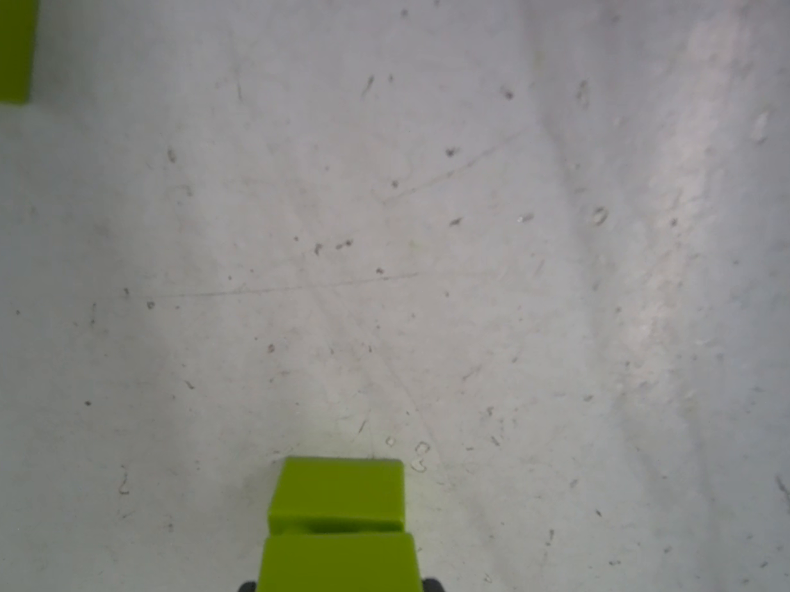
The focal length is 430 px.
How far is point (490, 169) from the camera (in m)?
0.08
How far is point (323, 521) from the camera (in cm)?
9.2
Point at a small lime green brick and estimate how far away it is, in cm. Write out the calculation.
Pixel: (333, 493)
Edges: (273, 496), (403, 494)
Apparent span = √((403 − 273)² + (496 − 494)²) = 130 px
Real span ≈ 2.9 cm
Depth = focal length × real span / apparent span = 430 × 2.9 / 130 = 9.6 cm
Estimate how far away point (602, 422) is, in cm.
9.6
